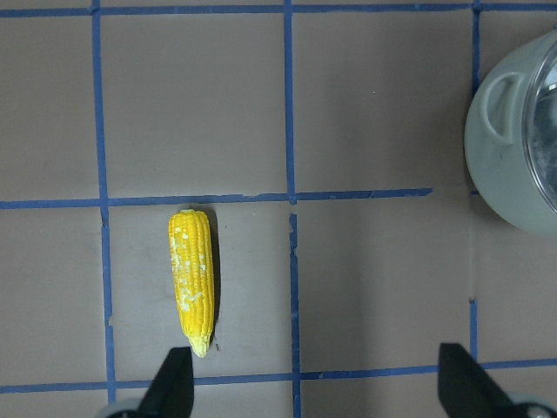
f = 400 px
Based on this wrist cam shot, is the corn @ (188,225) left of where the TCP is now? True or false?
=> true
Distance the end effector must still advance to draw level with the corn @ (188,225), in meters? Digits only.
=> 0.321
